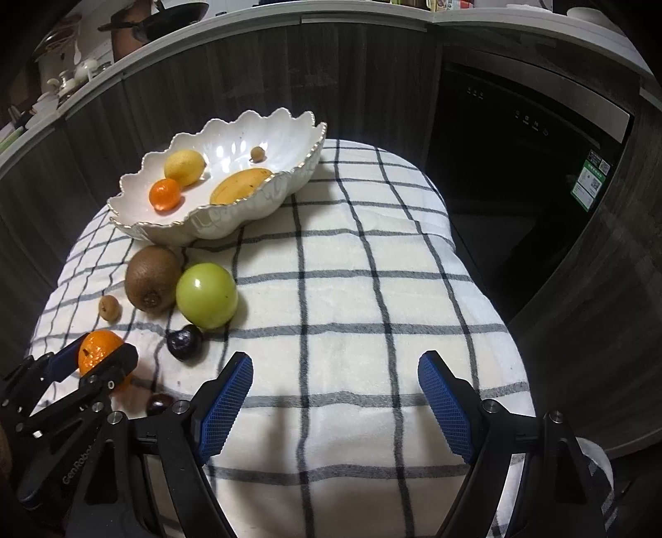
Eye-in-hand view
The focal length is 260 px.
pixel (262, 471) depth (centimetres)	12
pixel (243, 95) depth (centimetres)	57
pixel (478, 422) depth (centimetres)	7
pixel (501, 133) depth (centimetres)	37
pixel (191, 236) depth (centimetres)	20
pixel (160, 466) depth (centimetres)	11
